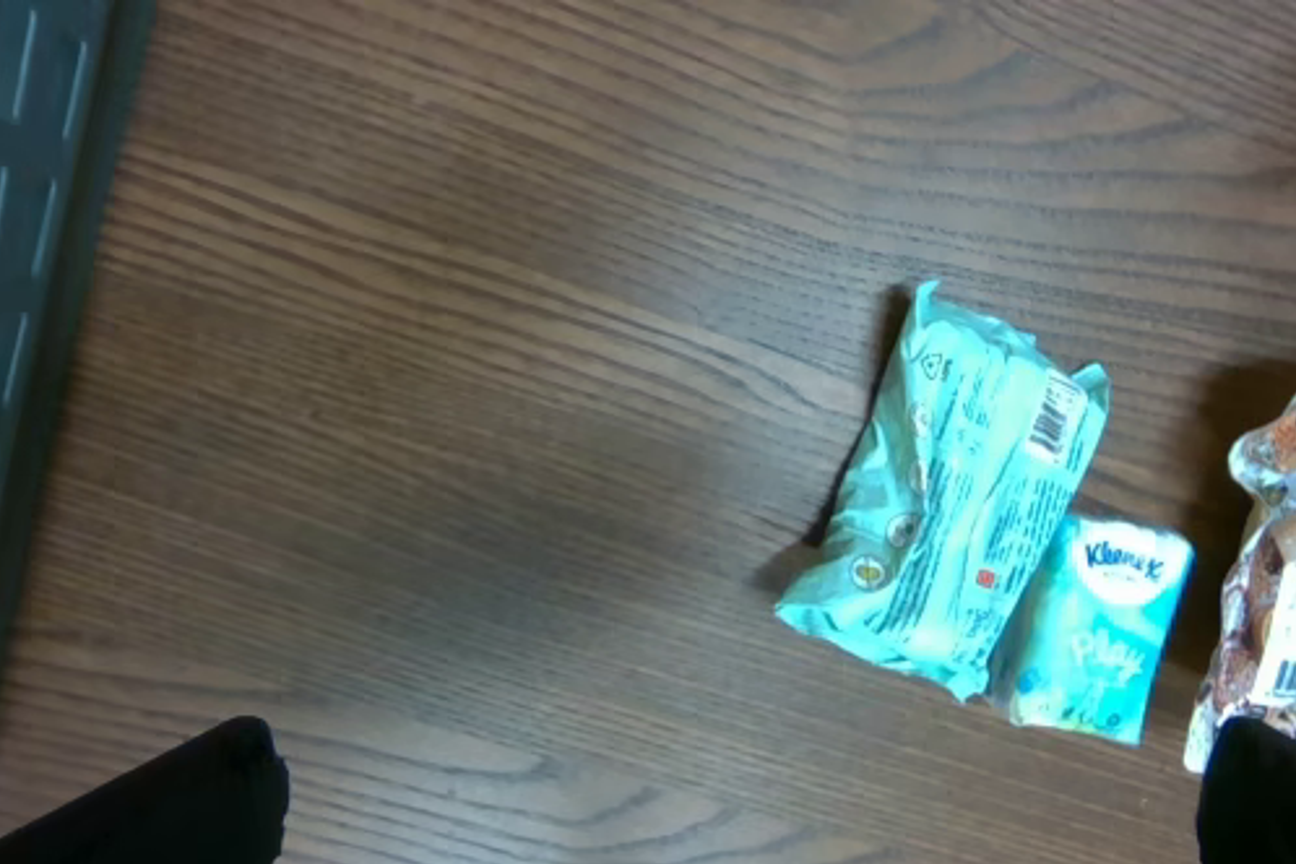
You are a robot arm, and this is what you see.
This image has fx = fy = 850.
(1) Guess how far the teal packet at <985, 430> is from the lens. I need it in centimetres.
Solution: About 27.2 cm from the camera.
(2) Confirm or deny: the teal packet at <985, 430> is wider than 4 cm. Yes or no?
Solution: Yes.
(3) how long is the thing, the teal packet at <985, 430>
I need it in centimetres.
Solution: I'd guess 11.8 cm.
